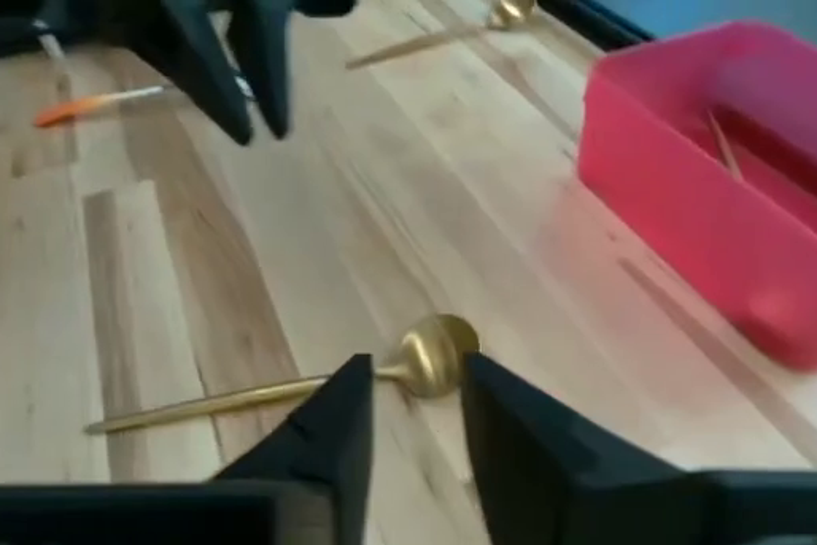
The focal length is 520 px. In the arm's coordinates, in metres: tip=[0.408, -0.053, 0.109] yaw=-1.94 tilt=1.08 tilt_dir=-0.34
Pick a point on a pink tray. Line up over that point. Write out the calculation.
Pink tray: at (762, 237)
Where the gripper would land: (412, 536)
Gap right in the picture ≈ 0.149 m
Gap up in the picture ≈ 0.100 m
Picture right, in the arm's axes = (cos(yaw), sin(yaw)) = (cos(-1.94), sin(-1.94)) = (-0.361, -0.933)
Picture up, in the arm's axes = (-sin(yaw), cos(yaw)) = (0.933, -0.361)
Move = gap right × picture right + gap up × picture up = 0.149 × (-0.361, -0.933) + 0.100 × (0.933, -0.361) = (0.040, -0.175) m
New position = tip + move = (0.408, -0.053) + (0.040, -0.175) = (0.448, -0.228) m
Length of the move = √(0.040² + (-0.175)²) = 0.180 m
Already lined up (within 0.02 m)? 0.180 ≥ 0.02, so no
